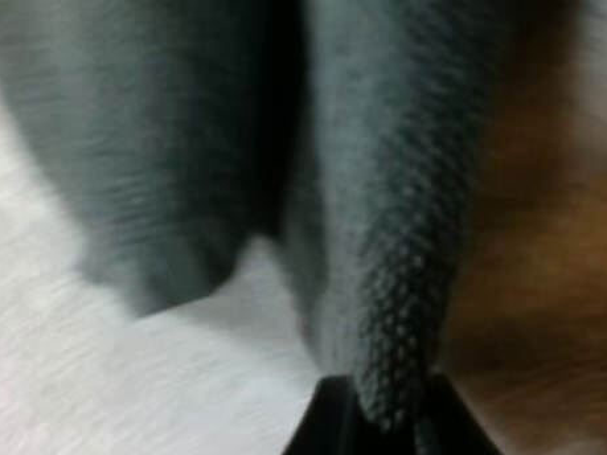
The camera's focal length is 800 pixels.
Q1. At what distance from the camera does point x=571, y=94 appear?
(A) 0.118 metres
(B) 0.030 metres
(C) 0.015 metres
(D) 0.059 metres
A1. A

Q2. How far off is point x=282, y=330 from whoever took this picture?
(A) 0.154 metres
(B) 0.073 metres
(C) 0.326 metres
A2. A

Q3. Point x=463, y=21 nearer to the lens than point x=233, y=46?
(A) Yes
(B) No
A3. A

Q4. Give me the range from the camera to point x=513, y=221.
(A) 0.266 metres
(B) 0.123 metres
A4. B

